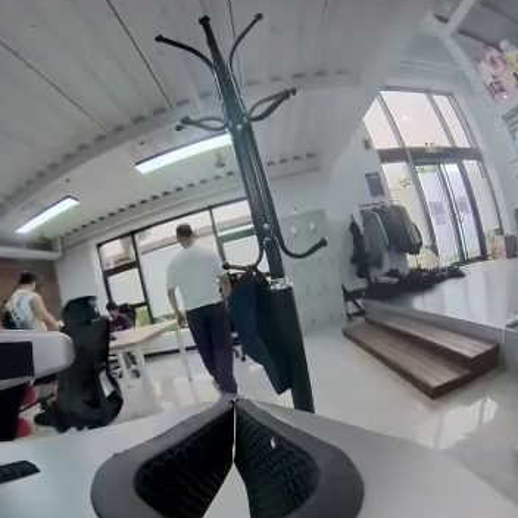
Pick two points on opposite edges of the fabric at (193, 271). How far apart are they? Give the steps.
Physical size ≈ 49.4 cm
Endpoints: (187, 250), (203, 304)
Size in the image = √((203 - 187)² + (304 - 250)²) = 56 px
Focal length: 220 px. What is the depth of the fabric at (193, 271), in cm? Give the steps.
Depth = focal length × physical size / size in the image = 220 × 49.4 / 56 = 194.1 cm
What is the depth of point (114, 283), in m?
4.221
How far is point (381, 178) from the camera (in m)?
3.178
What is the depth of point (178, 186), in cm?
350.5
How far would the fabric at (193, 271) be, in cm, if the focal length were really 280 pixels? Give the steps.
Depth = focal length × physical size / size in the image = 280 × 49.4 / 56 = 247.0 cm
